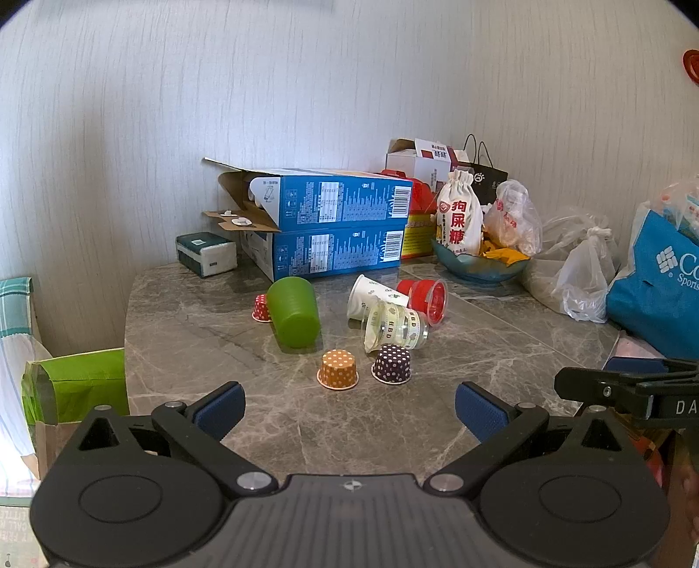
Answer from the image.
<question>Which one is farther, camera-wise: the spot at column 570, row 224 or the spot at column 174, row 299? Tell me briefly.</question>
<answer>I think the spot at column 570, row 224.</answer>
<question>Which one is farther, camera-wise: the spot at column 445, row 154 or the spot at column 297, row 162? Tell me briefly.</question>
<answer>I think the spot at column 445, row 154.</answer>
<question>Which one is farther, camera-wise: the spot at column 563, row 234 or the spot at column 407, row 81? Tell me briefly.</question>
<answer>I think the spot at column 407, row 81.</answer>
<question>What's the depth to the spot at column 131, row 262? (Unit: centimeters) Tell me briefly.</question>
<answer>63.5 cm.</answer>
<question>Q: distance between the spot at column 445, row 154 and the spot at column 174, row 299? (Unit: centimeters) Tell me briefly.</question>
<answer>Just about 85.5 cm.</answer>
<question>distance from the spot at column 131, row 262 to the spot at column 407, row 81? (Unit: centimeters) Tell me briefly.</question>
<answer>I get 94.9 cm.</answer>
